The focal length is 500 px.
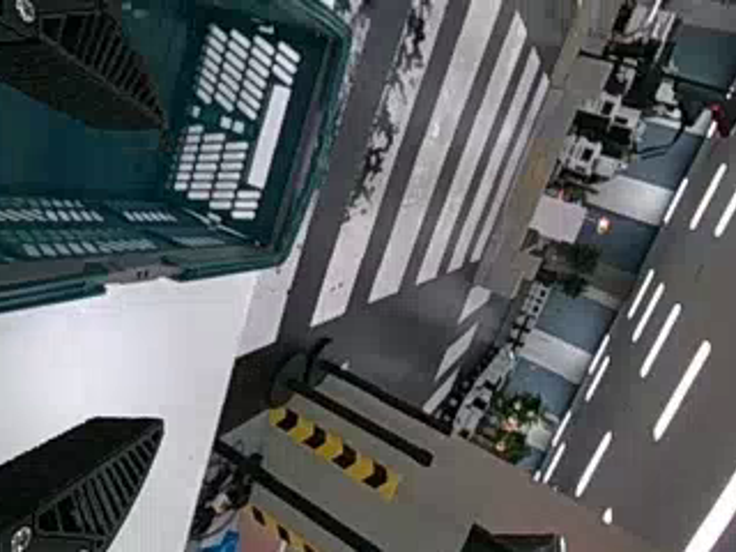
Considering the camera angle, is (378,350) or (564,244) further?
(564,244)

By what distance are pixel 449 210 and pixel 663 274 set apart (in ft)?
26.63

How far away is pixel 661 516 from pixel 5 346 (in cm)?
555.7

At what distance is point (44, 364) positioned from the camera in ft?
1.47

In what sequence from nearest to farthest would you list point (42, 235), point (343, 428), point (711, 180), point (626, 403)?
point (42, 235), point (343, 428), point (626, 403), point (711, 180)

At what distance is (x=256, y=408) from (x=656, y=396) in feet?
19.70

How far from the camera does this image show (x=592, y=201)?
48.470 feet

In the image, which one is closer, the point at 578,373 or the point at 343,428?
the point at 343,428

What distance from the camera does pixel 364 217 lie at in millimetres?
2834

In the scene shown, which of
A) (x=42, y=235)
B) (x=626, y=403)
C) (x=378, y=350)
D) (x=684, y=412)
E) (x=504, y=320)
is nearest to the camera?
(x=42, y=235)

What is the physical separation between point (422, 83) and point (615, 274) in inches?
540.36

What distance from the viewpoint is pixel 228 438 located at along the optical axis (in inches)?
97.89

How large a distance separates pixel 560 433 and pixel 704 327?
7.84 metres

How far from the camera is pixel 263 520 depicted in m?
2.86

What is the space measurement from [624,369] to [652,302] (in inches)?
60.94

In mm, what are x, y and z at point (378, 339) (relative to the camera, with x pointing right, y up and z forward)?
(77, -504, 3994)

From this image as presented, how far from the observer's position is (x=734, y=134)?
9510 mm

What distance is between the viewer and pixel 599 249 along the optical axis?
576.45 inches

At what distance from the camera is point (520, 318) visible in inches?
605.97

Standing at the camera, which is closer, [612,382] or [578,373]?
[612,382]

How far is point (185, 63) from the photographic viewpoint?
17.97 inches

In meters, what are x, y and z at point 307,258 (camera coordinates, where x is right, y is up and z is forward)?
(-0.302, 0.085, 2.446)

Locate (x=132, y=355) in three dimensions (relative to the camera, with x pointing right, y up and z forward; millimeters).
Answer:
(-261, -88, 541)
